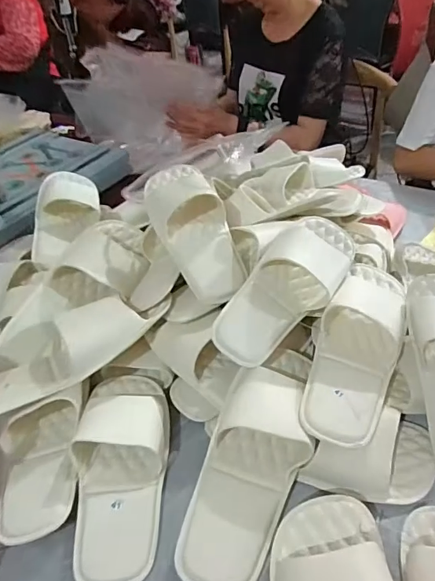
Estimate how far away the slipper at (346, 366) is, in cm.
54.5
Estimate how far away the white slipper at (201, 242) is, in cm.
60.1
